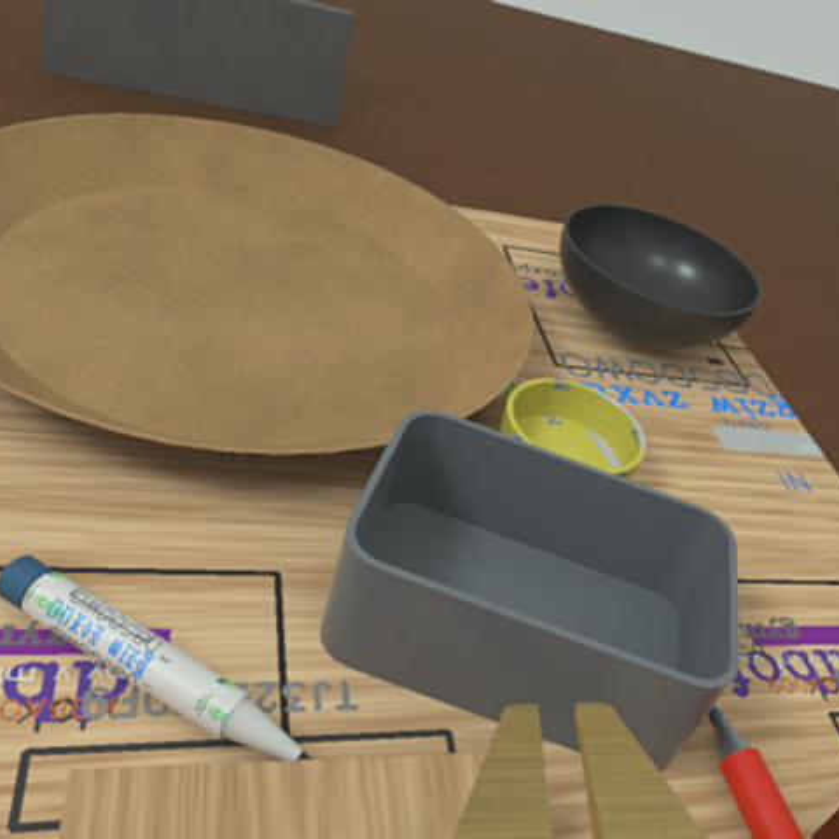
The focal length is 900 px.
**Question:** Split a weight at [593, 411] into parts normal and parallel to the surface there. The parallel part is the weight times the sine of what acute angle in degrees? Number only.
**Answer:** 86

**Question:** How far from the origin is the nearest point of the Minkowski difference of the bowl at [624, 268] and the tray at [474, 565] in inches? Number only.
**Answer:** 6

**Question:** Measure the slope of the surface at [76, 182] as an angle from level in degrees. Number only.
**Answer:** 37

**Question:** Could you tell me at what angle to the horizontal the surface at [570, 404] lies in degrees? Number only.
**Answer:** 85

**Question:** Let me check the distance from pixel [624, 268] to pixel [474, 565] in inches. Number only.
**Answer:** 10

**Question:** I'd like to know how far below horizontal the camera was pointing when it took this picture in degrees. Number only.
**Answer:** 37

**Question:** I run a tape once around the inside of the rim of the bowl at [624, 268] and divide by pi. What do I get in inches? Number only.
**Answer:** 4

